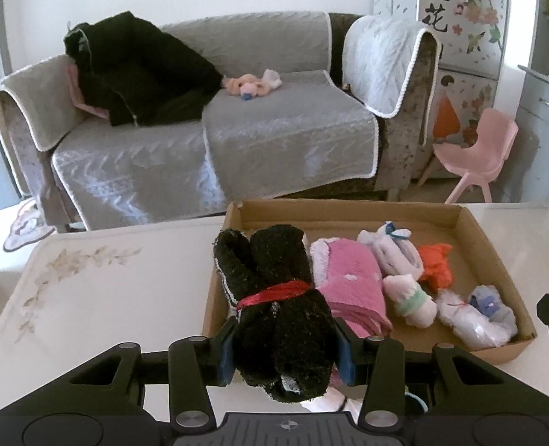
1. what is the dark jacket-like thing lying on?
It's lying on the left side of the grey sofa.
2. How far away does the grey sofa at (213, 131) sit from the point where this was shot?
about 39.4 inches
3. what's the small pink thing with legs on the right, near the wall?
It's a small pink chair.
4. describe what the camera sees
A black gripper is in front of a white table with an open cardboard box of soft toys, including a fuzzy black one with a red band, and a grey covered sofa stands behind it.
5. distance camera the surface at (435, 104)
about 47.2 inches
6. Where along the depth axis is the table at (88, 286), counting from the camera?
about 14.4 inches
